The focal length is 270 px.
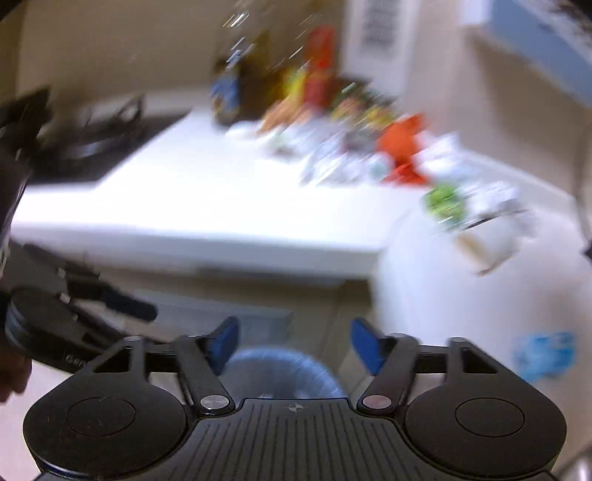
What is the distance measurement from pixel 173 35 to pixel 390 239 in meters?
0.82

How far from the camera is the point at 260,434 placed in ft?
0.15

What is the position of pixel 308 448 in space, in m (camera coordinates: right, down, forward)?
(0.003, 0.036, 0.043)

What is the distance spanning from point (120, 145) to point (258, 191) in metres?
0.34

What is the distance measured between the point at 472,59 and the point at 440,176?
0.720 ft

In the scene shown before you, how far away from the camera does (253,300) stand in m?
0.37

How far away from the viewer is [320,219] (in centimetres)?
28.1

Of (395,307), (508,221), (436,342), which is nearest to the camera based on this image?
(436,342)

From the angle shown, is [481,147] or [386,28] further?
[386,28]

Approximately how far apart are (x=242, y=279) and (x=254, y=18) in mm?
478

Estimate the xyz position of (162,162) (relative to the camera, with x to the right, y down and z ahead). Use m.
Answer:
(-0.191, -0.139, 0.374)

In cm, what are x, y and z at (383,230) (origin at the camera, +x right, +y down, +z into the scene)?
(9.5, -2.6, 27.6)

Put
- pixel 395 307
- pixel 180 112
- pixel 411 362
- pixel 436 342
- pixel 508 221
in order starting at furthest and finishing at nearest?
pixel 180 112
pixel 508 221
pixel 395 307
pixel 436 342
pixel 411 362

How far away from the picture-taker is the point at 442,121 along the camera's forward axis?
0.37 m

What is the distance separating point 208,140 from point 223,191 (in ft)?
0.66

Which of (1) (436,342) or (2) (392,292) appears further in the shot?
(2) (392,292)

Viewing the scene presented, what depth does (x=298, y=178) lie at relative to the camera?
13.83 inches

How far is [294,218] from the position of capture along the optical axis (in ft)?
0.92

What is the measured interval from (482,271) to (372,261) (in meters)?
0.12

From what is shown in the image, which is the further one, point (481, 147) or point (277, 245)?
point (481, 147)

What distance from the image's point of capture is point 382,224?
0.932ft

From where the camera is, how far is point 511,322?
19.4 centimetres

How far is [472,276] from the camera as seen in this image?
23.7 cm
